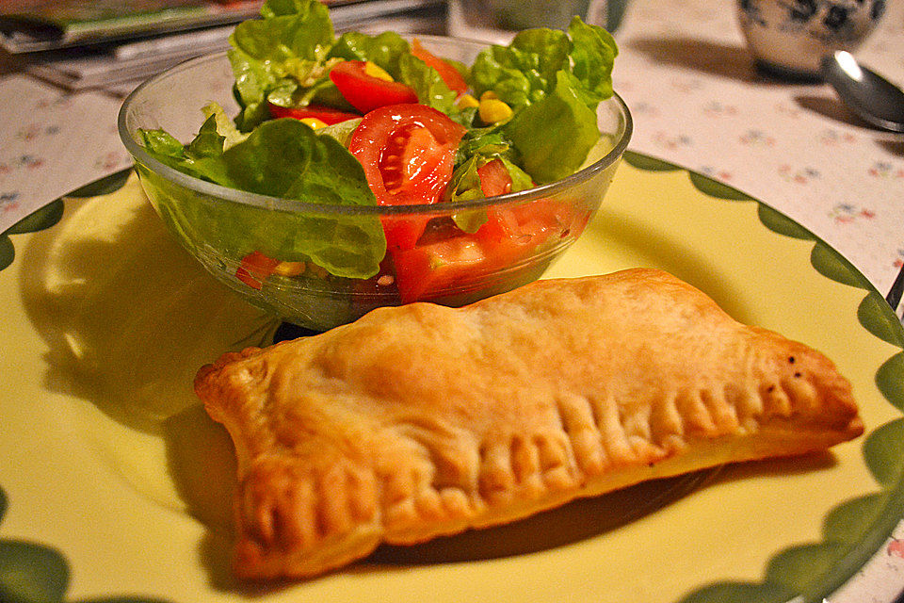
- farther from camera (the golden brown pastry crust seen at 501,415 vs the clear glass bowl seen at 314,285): The clear glass bowl
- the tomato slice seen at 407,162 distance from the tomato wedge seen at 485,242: 3 cm
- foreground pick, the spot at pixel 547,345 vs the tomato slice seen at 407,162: The spot at pixel 547,345
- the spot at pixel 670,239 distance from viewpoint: 34 cm
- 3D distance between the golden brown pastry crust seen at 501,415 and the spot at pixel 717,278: 11 cm
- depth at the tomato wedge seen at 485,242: 28 cm
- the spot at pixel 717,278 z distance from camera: 32 cm
